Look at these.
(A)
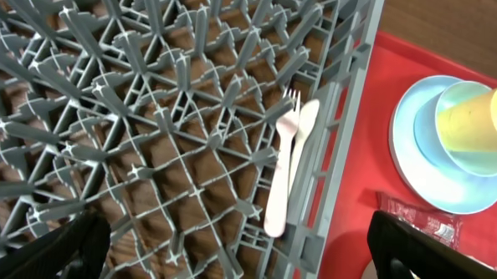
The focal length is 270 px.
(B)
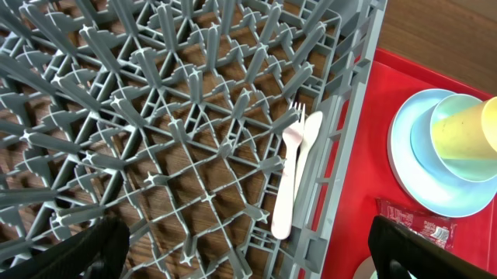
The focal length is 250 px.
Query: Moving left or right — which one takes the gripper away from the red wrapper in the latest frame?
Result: left
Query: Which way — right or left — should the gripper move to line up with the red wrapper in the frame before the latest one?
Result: right
